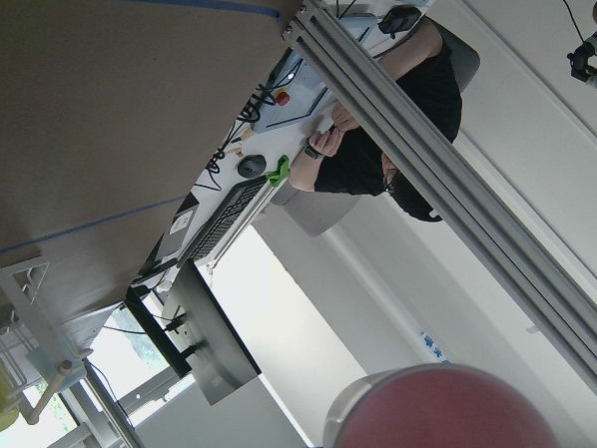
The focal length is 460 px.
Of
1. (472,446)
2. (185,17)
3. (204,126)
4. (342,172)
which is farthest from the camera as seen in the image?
(342,172)

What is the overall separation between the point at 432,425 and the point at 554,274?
39.0cm

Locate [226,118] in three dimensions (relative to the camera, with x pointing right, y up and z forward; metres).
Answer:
(-0.112, 0.164, 0.718)

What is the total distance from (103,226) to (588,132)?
2.142m

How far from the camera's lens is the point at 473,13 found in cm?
223.6

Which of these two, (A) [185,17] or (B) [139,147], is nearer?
(A) [185,17]

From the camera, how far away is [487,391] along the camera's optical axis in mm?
198

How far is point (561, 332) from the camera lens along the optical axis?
0.524 meters

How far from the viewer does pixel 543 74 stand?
213.9cm

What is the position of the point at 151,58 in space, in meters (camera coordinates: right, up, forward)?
(-0.158, 0.178, 0.499)

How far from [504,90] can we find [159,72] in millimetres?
2140

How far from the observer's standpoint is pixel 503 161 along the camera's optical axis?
7.701 feet

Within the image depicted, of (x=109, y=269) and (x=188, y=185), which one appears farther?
(x=109, y=269)

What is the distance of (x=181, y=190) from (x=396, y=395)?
2.287 feet

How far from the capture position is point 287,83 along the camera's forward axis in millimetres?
851

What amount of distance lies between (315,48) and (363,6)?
41.6cm

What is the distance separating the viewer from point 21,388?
625 millimetres

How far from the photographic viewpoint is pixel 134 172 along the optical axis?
67.1cm

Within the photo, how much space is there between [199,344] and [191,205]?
414 millimetres

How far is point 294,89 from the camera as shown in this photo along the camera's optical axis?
0.978m

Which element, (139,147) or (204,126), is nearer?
(139,147)

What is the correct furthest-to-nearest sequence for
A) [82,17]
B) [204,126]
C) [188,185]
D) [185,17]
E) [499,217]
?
[188,185]
[204,126]
[499,217]
[185,17]
[82,17]

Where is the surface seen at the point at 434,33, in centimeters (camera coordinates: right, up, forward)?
(36.3, 50.8, 124.1)
